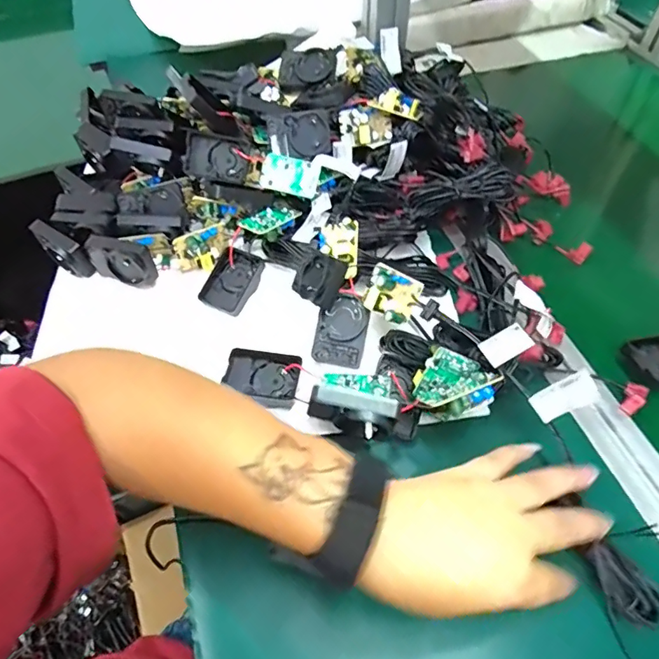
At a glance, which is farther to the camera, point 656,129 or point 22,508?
point 656,129

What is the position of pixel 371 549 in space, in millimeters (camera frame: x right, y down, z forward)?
(20, 103, 229)

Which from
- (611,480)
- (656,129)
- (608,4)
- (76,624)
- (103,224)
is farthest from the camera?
(656,129)

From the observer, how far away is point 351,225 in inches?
16.51

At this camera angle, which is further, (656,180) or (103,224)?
(656,180)

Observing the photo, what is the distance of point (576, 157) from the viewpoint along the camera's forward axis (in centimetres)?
85.3

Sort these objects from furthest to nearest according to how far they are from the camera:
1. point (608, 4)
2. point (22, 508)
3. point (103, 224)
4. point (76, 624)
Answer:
point (76, 624) → point (608, 4) → point (103, 224) → point (22, 508)

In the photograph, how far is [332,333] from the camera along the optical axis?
39.3 cm

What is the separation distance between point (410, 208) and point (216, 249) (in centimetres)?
18.7

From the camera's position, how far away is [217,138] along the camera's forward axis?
46.5 centimetres

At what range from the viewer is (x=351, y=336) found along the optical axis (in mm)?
392

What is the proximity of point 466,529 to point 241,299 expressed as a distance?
0.272 m

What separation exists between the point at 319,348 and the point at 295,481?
166 mm

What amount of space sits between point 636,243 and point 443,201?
1.003 metres

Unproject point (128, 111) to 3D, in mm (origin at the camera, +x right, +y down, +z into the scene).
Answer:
(-202, -219, 490)

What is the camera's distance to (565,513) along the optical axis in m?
0.274

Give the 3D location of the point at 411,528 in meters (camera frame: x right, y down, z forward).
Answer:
(0.040, 0.097, 0.237)

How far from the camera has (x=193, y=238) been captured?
0.444 m

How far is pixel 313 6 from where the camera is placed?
945 mm

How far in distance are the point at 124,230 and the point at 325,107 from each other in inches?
8.71

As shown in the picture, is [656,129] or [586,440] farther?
[656,129]

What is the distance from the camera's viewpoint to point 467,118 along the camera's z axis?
46.8 cm

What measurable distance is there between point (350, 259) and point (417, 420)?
147 millimetres
